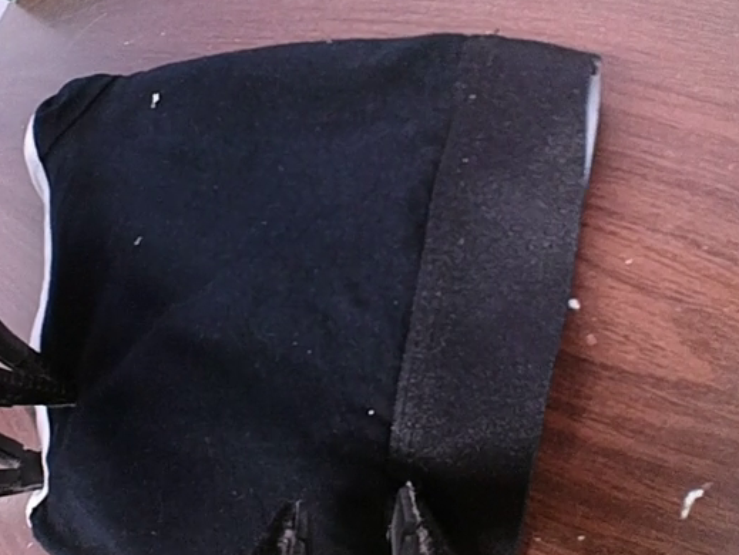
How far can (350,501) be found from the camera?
10.3cm

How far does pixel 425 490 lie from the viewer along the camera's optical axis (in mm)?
96

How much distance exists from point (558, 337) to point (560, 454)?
2.4cm

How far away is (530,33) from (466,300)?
72 millimetres

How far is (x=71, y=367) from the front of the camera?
0.528ft

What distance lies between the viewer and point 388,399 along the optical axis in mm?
103

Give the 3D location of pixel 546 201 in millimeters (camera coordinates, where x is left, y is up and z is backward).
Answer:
(-37, 16, -97)

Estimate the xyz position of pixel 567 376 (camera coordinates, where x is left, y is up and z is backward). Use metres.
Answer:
(-0.041, -0.020, -0.093)

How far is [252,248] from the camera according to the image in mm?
129

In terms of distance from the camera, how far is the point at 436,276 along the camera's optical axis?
0.104 m

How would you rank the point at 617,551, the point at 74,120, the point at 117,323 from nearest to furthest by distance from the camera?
the point at 617,551 < the point at 117,323 < the point at 74,120

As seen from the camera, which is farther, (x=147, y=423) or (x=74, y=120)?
(x=74, y=120)

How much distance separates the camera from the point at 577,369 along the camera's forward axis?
9.2 centimetres

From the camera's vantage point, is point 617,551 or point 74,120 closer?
point 617,551

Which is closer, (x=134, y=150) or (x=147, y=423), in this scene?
(x=147, y=423)

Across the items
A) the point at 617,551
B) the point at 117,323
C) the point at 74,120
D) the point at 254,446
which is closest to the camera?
the point at 617,551

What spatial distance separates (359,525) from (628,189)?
9.6cm

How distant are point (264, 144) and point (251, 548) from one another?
113 millimetres

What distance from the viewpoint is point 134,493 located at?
13.1 centimetres

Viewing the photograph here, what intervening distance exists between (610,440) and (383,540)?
0.176 feet

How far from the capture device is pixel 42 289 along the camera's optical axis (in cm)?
19.5

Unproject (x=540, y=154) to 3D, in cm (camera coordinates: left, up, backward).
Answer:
(-3.7, 2.7, -9.9)

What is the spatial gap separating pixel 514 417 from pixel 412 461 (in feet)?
0.078
